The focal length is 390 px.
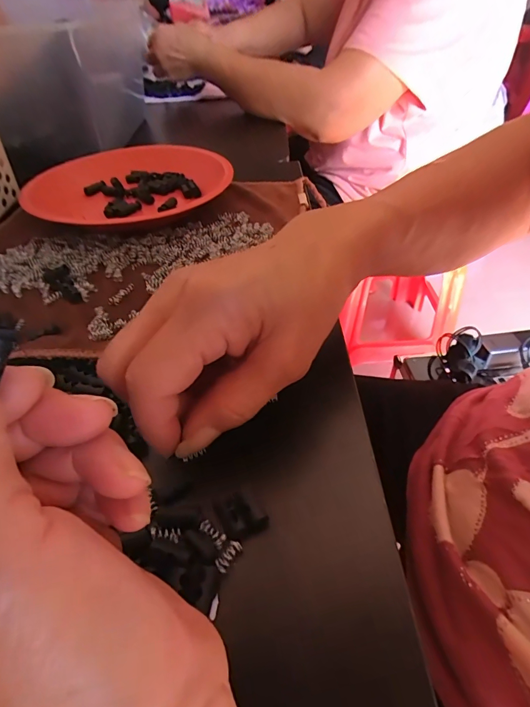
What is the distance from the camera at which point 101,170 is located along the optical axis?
44.4 cm

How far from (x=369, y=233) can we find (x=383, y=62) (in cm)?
52.5

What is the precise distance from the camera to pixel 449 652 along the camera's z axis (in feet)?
0.778

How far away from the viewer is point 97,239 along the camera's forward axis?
0.342 m

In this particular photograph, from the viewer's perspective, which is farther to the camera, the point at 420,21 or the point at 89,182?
the point at 420,21

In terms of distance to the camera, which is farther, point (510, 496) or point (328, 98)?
point (328, 98)

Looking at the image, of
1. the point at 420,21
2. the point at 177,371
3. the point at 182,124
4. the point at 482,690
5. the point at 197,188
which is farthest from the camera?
the point at 182,124

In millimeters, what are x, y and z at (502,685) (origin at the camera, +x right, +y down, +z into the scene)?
(133, 185, 218)

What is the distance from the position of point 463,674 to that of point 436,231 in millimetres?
264

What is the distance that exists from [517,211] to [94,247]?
330 millimetres

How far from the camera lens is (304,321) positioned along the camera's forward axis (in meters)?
0.165

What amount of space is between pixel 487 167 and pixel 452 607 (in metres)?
0.288

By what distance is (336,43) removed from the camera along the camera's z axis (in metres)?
0.791

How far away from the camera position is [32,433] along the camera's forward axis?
0.385 ft

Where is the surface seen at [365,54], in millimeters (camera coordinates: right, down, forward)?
(144, -429, 560)

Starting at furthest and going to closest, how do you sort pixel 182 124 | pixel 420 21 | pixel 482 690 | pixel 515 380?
pixel 182 124 → pixel 420 21 → pixel 515 380 → pixel 482 690

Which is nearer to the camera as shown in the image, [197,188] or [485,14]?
[197,188]

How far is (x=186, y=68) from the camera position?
2.355 ft

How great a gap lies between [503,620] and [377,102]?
0.651m

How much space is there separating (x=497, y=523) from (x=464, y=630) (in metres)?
0.067

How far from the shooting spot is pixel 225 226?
35.2cm

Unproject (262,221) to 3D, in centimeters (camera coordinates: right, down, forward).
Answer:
(-0.2, -12.0, 35.4)

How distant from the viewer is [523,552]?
0.755 feet
